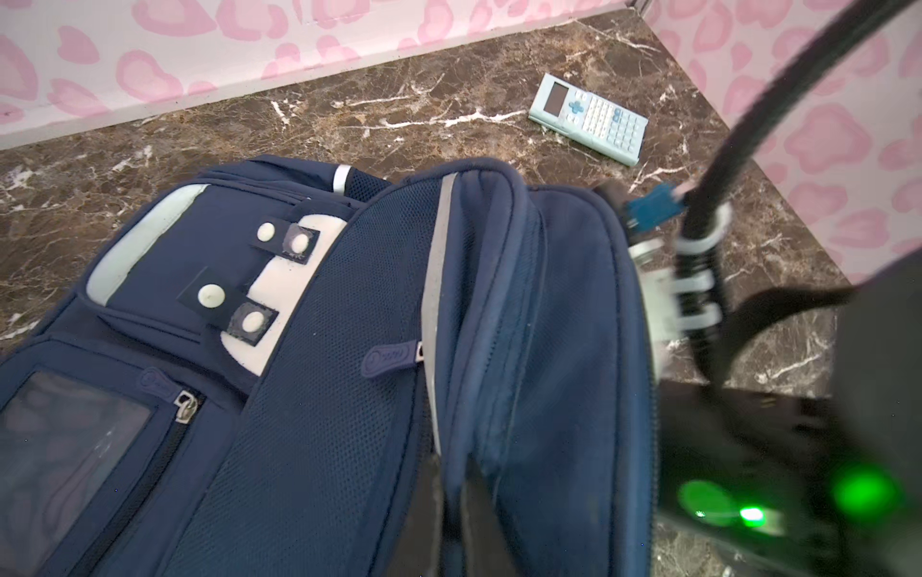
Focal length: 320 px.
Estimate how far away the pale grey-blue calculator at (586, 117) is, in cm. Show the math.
Real size ≈ 16.1 cm
Edges: (536, 94), (641, 144)
Size in the image = √((641 − 536)² + (144 − 94)²) = 116 px
Depth = focal length × real size / size in the image = 320 × 16.1 / 116 = 44.4 cm
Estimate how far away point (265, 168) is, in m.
0.328
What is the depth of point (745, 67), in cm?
51.8
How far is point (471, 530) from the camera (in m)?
0.066
